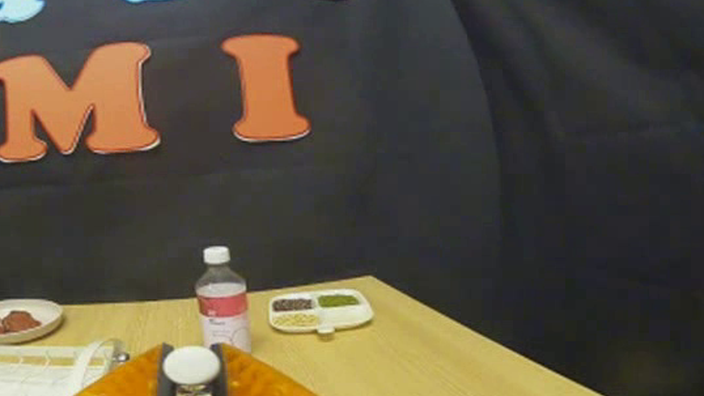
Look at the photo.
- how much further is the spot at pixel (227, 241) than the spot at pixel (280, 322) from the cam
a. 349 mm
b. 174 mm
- b
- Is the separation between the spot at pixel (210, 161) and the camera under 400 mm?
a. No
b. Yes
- a
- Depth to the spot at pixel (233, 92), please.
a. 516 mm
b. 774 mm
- b
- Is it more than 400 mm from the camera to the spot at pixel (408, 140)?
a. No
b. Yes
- b
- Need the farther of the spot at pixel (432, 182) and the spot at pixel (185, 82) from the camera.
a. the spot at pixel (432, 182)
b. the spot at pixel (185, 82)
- a
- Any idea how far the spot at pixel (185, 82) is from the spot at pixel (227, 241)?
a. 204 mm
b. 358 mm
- b
